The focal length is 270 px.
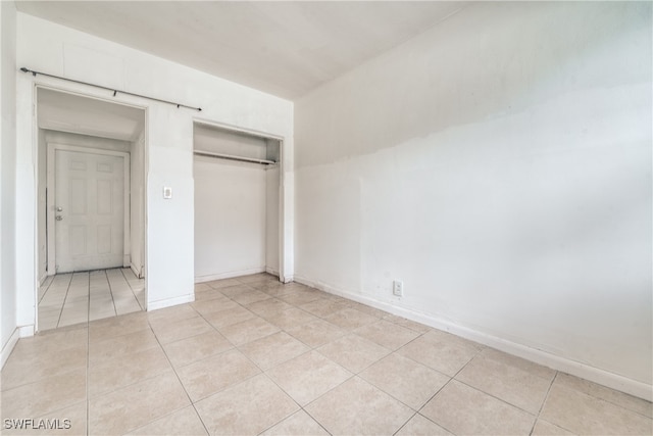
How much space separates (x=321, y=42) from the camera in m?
2.71

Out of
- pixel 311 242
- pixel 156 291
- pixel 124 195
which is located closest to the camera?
pixel 156 291

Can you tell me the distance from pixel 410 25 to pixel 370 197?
166cm

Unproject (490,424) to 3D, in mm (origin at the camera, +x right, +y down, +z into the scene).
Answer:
(828, 1043, 1370)

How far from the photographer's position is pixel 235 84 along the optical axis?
354 centimetres

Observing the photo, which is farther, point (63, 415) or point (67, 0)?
point (67, 0)

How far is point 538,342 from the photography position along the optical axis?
75.5 inches

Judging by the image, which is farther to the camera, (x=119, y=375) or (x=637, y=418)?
(x=119, y=375)

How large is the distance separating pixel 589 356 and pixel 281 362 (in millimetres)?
2016

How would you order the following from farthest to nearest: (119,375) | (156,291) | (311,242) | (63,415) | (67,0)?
(311,242), (156,291), (67,0), (119,375), (63,415)

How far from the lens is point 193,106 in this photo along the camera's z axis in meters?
3.19

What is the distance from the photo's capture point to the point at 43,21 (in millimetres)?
2377

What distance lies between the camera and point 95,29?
8.21 ft

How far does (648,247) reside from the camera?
5.09 feet

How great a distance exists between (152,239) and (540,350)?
3605 millimetres

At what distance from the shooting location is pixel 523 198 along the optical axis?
1975 millimetres

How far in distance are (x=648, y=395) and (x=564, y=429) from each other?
2.25ft

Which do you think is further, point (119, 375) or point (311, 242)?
point (311, 242)

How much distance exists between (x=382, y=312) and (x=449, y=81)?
2318mm

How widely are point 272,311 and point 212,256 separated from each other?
1844mm

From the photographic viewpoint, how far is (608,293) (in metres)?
1.67

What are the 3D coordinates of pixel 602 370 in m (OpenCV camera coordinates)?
(1.71, 0.94, 1.68)

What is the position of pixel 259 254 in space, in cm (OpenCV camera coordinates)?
(-118, 65, 478)
